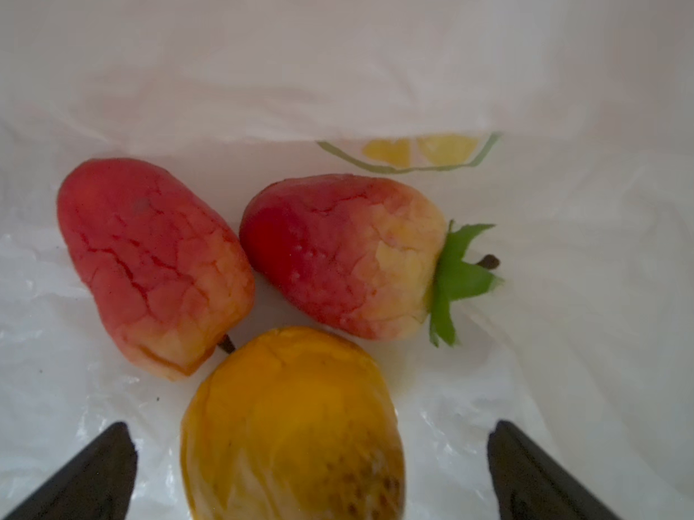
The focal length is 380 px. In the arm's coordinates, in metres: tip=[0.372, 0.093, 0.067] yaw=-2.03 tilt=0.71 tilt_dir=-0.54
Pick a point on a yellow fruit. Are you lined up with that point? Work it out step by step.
Yellow fruit: pixel (291, 472)
Going straight down, the gripper lands at: (306, 443)
Error right in the picture ≈ -0.004 m
Error up in the picture ≈ -0.002 m
Picture right, in the arm's axes = (cos(yaw), sin(yaw)) = (cos(-2.03), sin(-2.03)) = (-0.443, -0.896)
Picture up, in the arm's axes = (-sin(yaw), cos(yaw)) = (0.896, -0.443)
Move = error right × picture right + error up × picture up = -0.004 × (-0.443, -0.896) + (-0.002) × (0.896, -0.443) = (0.000, 0.004) m
New position = tip + move = (0.372, 0.093) + (0.000, 0.004) = (0.372, 0.097) m
Length of the move = √(0.000² + 0.004²) = 0.004 m
Lined up (within 0.02 m)? 0.004 < 0.02, so yes
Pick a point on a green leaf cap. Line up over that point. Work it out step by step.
Green leaf cap: pixel (459, 280)
Going straight down, the gripper lands at: (306, 443)
Error right in the picture ≈ 0.053 m
Error up in the picture ≈ 0.040 m
Picture right, in the arm's axes = (cos(yaw), sin(yaw)) = (cos(-2.03), sin(-2.03)) = (-0.443, -0.896)
Picture up, in the arm's axes = (-sin(yaw), cos(yaw)) = (0.896, -0.443)
Move = error right × picture right + error up × picture up = 0.053 × (-0.443, -0.896) + 0.040 × (0.896, -0.443) = (0.012, -0.065) m
New position = tip + move = (0.372, 0.093) + (0.012, -0.065) = (0.384, 0.028) m
Length of the move = √(0.012² + (-0.065)²) = 0.066 m
Lined up to begin with (within 0.02 m)? 0.066 ≥ 0.02, so no
